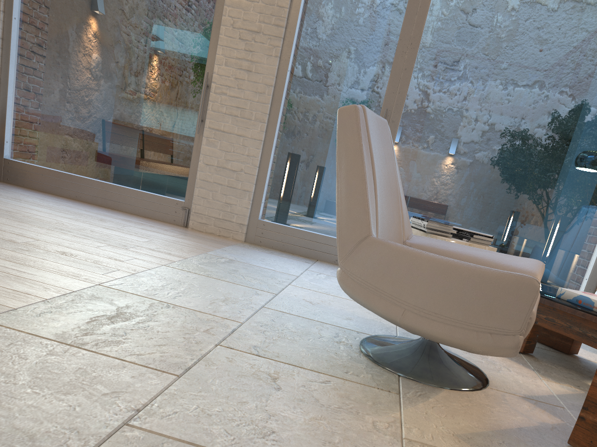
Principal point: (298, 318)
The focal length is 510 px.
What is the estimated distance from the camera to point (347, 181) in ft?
6.61

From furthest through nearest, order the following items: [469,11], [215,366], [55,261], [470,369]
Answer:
[469,11], [55,261], [470,369], [215,366]

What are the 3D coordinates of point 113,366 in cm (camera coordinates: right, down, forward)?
(-56, 15, 154)

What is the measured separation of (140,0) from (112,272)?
10.2 feet

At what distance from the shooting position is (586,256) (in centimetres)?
421

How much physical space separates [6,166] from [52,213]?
1551 mm

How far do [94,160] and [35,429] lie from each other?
167 inches

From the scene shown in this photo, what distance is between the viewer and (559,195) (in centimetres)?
414

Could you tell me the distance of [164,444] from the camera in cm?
119

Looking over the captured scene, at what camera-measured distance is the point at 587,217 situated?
4147 mm

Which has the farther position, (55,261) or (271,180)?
(271,180)

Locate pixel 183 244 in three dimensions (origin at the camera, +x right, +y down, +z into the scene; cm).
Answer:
(-86, -55, 380)

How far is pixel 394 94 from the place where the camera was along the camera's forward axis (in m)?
4.13

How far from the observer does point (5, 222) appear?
3.18 metres

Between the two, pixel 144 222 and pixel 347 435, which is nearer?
pixel 347 435

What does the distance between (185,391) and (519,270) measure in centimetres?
166

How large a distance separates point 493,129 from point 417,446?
11.5 ft

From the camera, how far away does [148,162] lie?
4679mm

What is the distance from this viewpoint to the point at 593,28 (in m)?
3.84

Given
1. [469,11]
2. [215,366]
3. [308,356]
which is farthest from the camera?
[469,11]

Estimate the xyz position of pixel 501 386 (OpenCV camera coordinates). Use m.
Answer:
(0.87, 0.30, 2.18)

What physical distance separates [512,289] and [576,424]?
52 cm

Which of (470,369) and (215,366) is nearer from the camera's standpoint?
(215,366)
